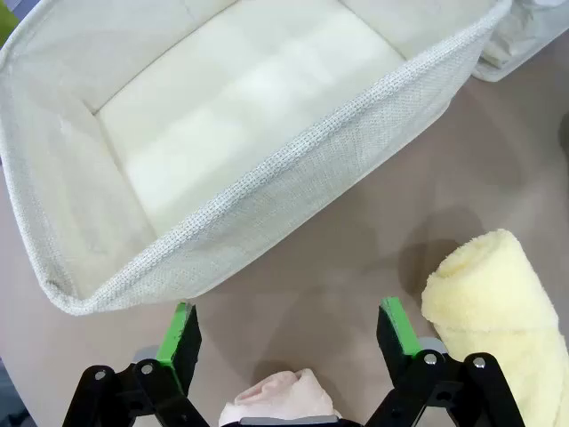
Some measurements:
Query: What depth would a depth sensor at the camera report for pixel (492,300)? In cm, please.
Result: 15.2 cm
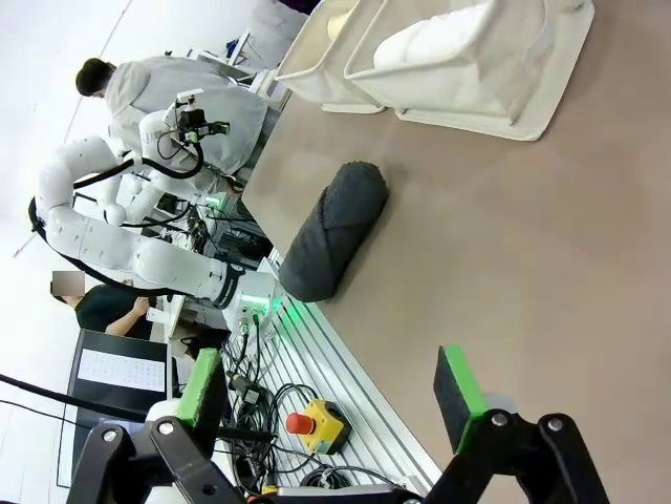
Query: What depth would a depth sensor at the camera report for pixel (397,480)? In cm, please.
Result: 50.7 cm
